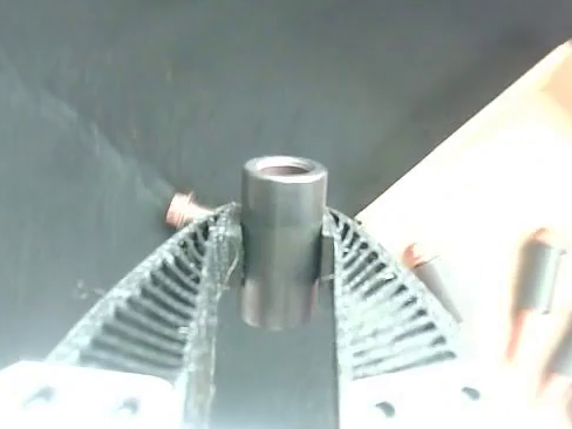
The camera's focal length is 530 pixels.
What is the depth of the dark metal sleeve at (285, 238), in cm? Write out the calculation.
True size ≈ 4.1 cm
Endpoints: (285, 156), (285, 328)
Size in the image = 328 - 156 = 172 px
Depth = focal length × true size / size in the image = 530 × 4.1 / 172 = 12.6 cm
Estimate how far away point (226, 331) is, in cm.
29.5
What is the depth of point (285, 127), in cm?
32.2
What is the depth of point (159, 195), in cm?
30.8
